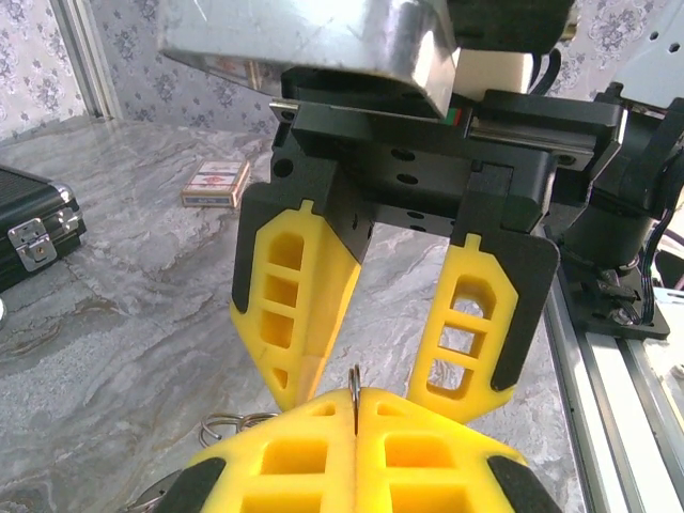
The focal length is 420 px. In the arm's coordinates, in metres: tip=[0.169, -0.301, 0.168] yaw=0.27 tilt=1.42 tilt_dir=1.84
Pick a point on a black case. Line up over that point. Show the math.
Black case: pixel (41, 218)
Going straight down, the gripper lands at: (353, 414)
Error right in the image ≈ -0.257 m
Error up in the image ≈ 0.243 m
Image right, in the arm's axes = (cos(yaw), sin(yaw)) = (cos(0.27), sin(0.27)) = (0.964, 0.267)
Image up, in the arm's axes = (-sin(yaw), cos(yaw)) = (-0.267, 0.964)
Move = error right × image right + error up × image up = -0.257 × (0.964, 0.267) + 0.243 × (-0.267, 0.964) = (-0.313, 0.166) m
Goal = tip + move = (0.169, -0.301) + (-0.313, 0.166) = (-0.144, -0.135) m
Distance to move = √((-0.313)² + 0.166²) = 0.354 m
Lined up already (within 0.02 m)? 0.354 ≥ 0.02, so no
